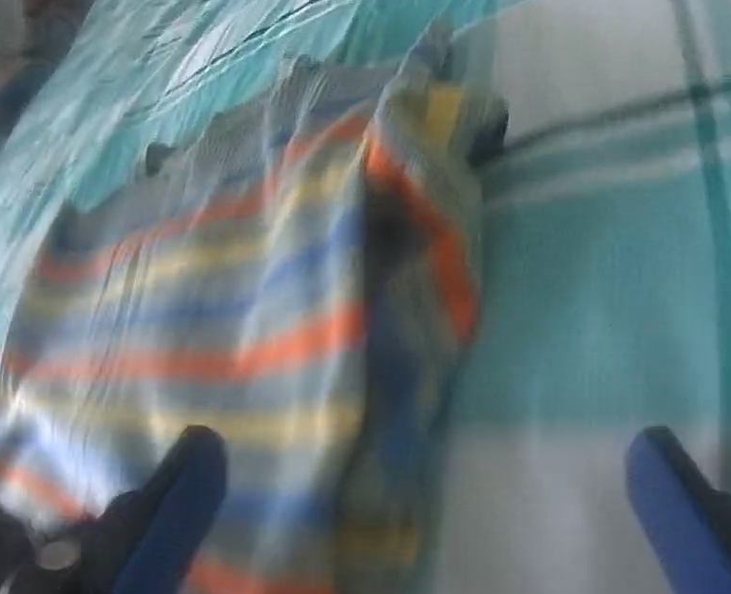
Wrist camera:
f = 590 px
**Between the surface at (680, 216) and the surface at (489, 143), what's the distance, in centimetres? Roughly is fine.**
7 cm

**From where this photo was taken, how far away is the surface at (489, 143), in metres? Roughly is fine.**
0.18 m

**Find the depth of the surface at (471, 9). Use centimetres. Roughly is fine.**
23 cm

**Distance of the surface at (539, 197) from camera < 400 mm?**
yes

